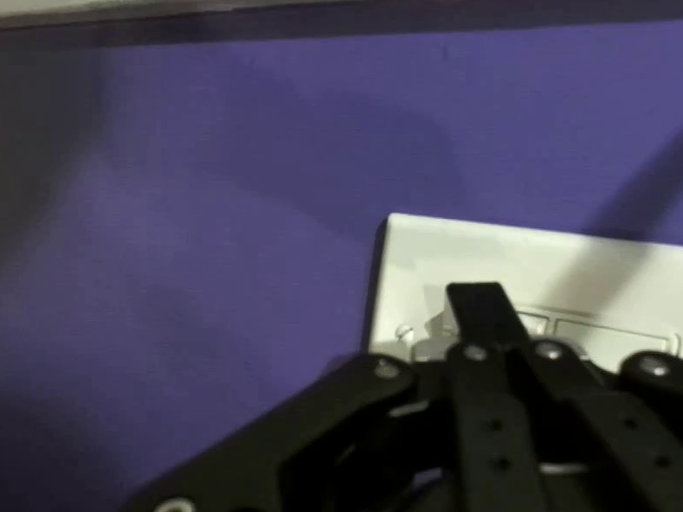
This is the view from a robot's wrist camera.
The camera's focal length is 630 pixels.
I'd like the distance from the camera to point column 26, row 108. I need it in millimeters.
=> approx. 332mm
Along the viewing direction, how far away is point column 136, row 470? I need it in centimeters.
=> approx. 28.5cm
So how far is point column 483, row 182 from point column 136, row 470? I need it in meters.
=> approx. 0.199m
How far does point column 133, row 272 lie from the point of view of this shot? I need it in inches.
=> approx. 11.3in
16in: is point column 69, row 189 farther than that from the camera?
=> nope
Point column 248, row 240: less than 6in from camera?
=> nope
